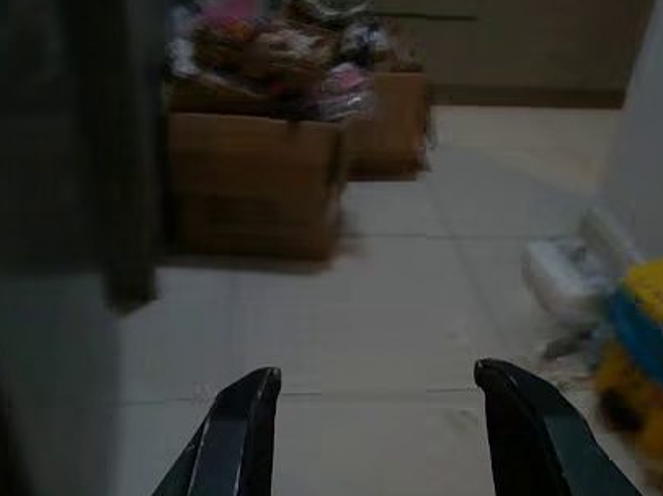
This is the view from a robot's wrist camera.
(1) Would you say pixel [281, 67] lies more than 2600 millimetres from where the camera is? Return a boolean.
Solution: False
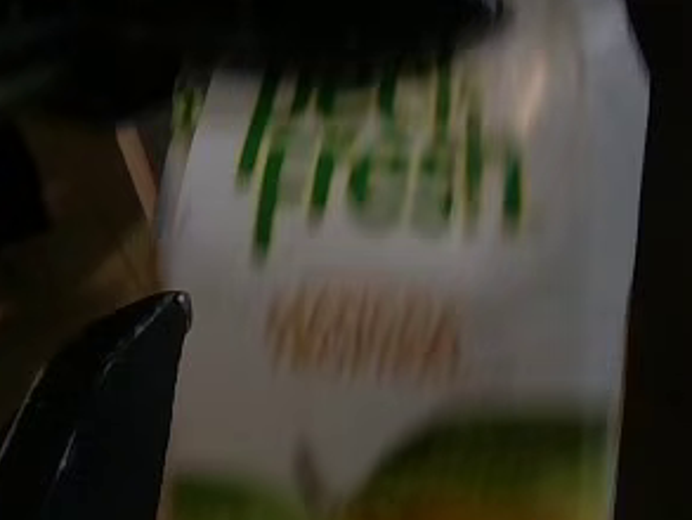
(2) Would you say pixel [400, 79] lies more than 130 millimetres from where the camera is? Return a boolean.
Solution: True
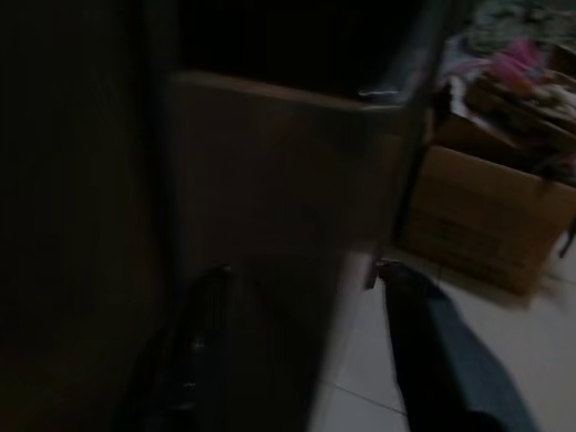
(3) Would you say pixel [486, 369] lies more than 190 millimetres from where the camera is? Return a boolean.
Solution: False
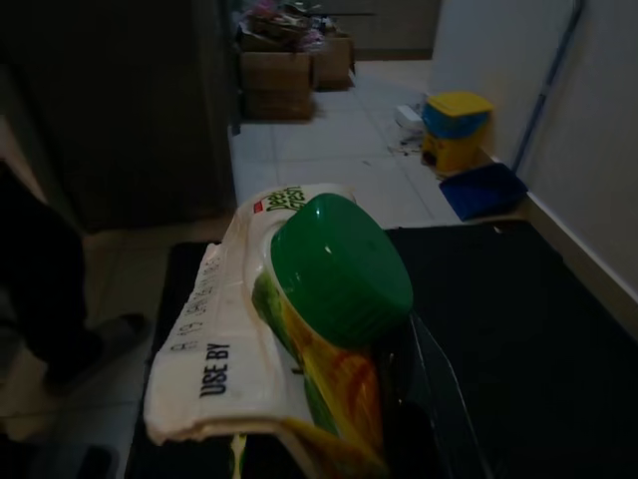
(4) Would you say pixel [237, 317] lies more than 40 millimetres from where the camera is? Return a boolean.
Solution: True
